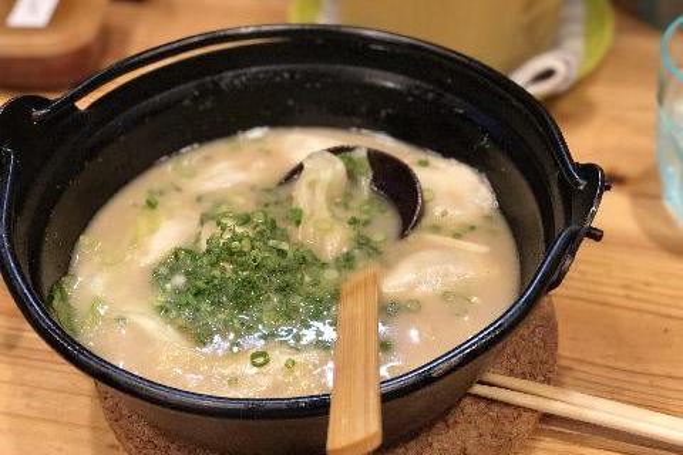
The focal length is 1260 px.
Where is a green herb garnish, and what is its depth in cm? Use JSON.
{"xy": [249, 286], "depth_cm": 45.6}
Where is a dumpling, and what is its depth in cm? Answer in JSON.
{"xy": [319, 205], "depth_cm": 48.9}
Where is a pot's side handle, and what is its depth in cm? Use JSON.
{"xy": [582, 216], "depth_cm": 40.7}
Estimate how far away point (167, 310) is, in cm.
45.9
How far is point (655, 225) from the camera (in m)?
0.53
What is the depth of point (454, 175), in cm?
51.3
